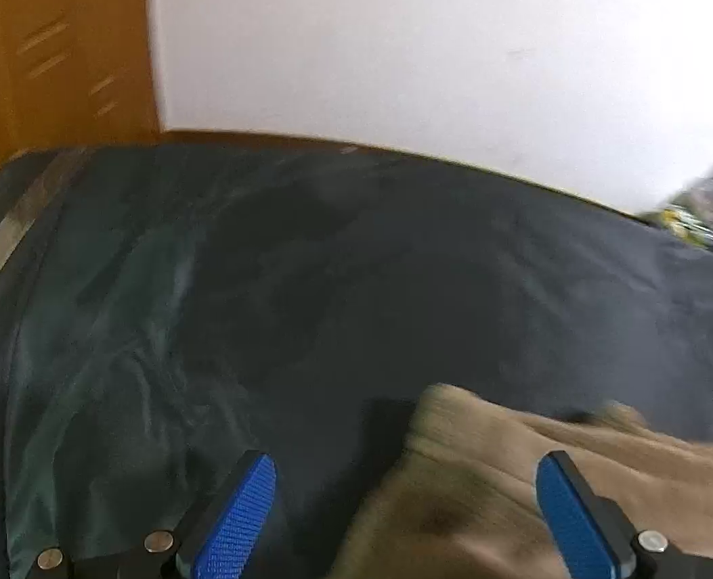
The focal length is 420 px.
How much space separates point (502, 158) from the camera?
4.808ft

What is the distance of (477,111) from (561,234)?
1.270m

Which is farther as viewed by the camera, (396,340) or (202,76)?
(202,76)

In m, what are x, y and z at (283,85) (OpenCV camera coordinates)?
(-0.291, -0.777, 1.422)

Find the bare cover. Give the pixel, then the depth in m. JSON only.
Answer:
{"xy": [208, 324], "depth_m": 0.198}

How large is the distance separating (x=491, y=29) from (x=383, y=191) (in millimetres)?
1230

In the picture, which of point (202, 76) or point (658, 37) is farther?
point (202, 76)

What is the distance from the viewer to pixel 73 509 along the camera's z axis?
0.128m

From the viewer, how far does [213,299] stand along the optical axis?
20.7 cm

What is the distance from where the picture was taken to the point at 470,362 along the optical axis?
20.1 centimetres

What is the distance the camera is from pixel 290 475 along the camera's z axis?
15.7 cm

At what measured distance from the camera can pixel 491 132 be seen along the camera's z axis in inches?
55.20

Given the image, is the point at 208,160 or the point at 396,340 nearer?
the point at 396,340

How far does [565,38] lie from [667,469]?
1.412m

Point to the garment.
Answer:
(479, 561)

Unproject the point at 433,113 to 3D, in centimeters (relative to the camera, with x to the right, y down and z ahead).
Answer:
(26.0, -64.9, 139.6)

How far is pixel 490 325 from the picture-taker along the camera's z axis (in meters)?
0.217

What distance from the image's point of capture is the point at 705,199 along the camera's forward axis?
118.6cm

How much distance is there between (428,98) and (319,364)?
1398 millimetres
